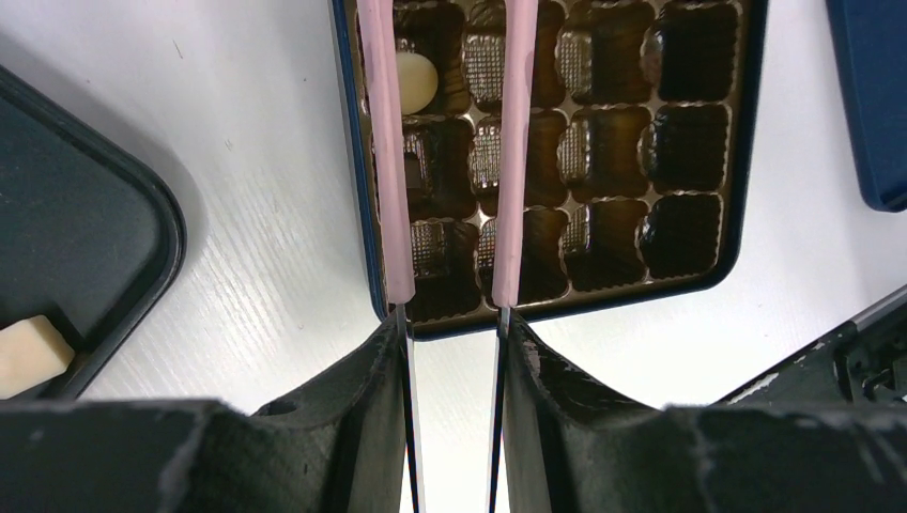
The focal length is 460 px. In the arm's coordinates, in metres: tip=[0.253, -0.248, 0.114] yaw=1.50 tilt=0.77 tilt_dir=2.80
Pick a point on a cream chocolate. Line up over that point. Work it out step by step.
Cream chocolate: pixel (416, 81)
Going straight down, the gripper lands at: (422, 280)
Gap right in the image ≈ 0.001 m
Gap up in the image ≈ 0.087 m
Image right, in the arm's axes = (cos(yaw), sin(yaw)) = (cos(1.50), sin(1.50)) = (0.071, 0.997)
Image up, in the arm's axes = (-sin(yaw), cos(yaw)) = (-0.997, 0.071)
Move = gap right · image right + gap up · image up = 0.001 · (0.071, 0.997) + 0.087 · (-0.997, 0.071) = (-0.087, 0.007) m
Target = tip + move = (0.253, -0.248) + (-0.087, 0.007) = (0.166, -0.241) m
Distance to move = √((-0.087)² + 0.007²) = 0.087 m
Lined up before the move (within 0.02 m)? 0.087 ≥ 0.02, so no
